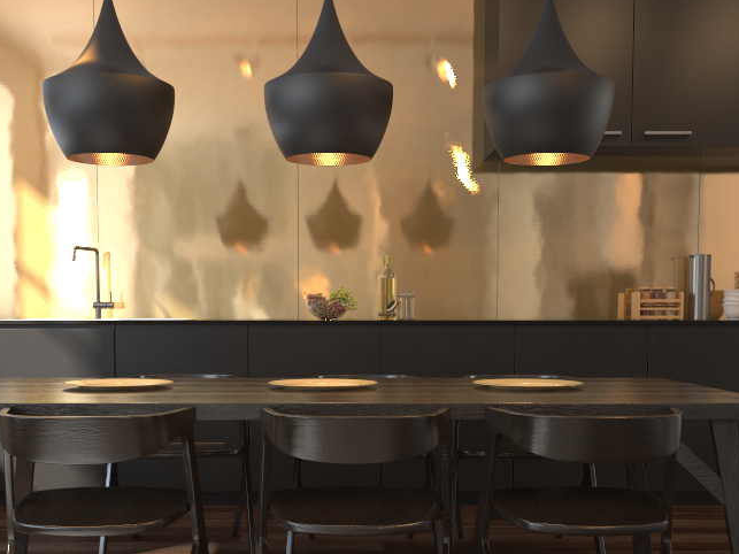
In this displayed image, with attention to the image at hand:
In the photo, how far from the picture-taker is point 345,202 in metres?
5.51

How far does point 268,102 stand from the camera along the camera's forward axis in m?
3.24

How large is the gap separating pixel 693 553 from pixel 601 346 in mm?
1222

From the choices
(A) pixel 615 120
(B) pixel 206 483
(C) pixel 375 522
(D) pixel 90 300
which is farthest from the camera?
(D) pixel 90 300

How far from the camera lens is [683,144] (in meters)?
5.09

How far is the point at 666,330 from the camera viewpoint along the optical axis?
4.83 meters

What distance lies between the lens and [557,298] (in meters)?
5.53

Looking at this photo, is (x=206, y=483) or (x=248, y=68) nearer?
(x=206, y=483)

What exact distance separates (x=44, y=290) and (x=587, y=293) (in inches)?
115

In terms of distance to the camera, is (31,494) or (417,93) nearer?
(31,494)

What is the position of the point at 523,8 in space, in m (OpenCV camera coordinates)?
(0.74, -1.28, 5.10)

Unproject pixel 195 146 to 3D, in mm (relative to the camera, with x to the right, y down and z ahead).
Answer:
(-925, -688, 5497)

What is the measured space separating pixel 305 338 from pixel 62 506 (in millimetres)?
2197

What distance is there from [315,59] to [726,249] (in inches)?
125

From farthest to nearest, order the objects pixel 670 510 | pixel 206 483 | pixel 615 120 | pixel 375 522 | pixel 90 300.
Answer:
pixel 90 300 > pixel 615 120 > pixel 206 483 > pixel 670 510 > pixel 375 522

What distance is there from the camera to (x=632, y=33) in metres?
5.11

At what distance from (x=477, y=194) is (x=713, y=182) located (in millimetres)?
1258

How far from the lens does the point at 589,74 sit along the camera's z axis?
3162 millimetres

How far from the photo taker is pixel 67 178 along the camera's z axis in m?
5.47

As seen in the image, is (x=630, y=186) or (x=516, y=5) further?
(x=630, y=186)

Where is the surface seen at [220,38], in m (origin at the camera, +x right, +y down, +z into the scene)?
(-0.79, -1.25, 5.52)

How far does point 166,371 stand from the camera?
4.75m

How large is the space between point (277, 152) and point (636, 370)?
7.15 feet
